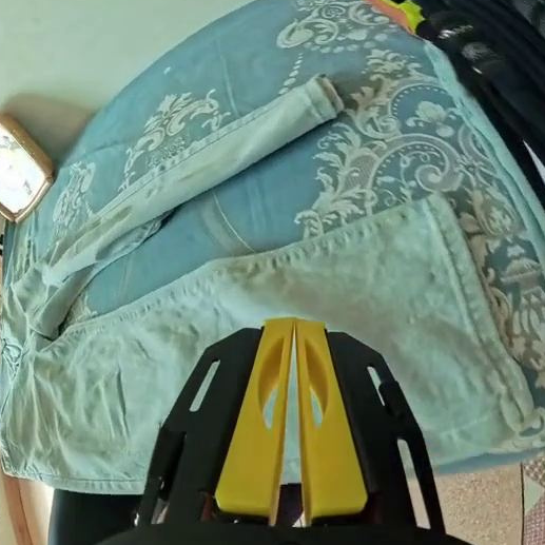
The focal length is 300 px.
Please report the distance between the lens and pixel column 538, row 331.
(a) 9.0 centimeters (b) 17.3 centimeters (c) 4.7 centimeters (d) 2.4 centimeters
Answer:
(b) 17.3 centimeters
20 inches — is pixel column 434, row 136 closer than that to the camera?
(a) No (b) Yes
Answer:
(b) Yes
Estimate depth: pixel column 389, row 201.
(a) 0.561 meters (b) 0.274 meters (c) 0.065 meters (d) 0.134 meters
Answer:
(b) 0.274 meters
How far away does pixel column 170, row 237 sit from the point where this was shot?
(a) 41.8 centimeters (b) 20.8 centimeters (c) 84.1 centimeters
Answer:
(a) 41.8 centimeters
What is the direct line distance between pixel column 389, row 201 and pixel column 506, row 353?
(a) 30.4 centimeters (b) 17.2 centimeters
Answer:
(b) 17.2 centimeters
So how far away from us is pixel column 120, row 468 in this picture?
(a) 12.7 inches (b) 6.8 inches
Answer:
(a) 12.7 inches
